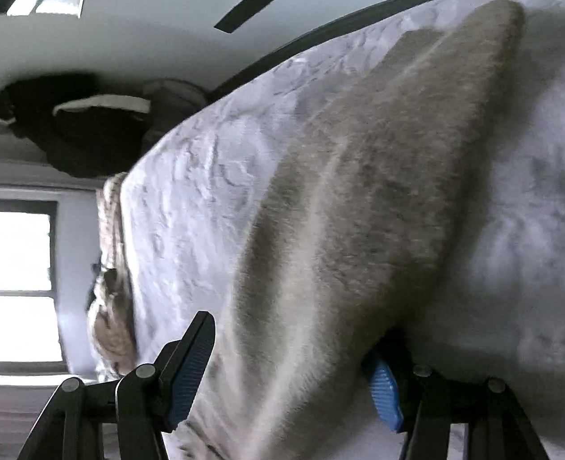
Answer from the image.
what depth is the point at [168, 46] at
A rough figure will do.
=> The camera is 95 centimetres from the point at [168, 46].
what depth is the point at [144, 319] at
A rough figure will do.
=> The camera is 48 centimetres from the point at [144, 319].
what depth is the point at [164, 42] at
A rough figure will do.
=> The camera is 93 centimetres from the point at [164, 42].
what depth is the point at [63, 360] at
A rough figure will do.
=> The camera is 142 centimetres from the point at [63, 360].
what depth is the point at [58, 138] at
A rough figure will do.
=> The camera is 104 centimetres from the point at [58, 138].
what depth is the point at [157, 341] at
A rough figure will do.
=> The camera is 42 centimetres from the point at [157, 341].
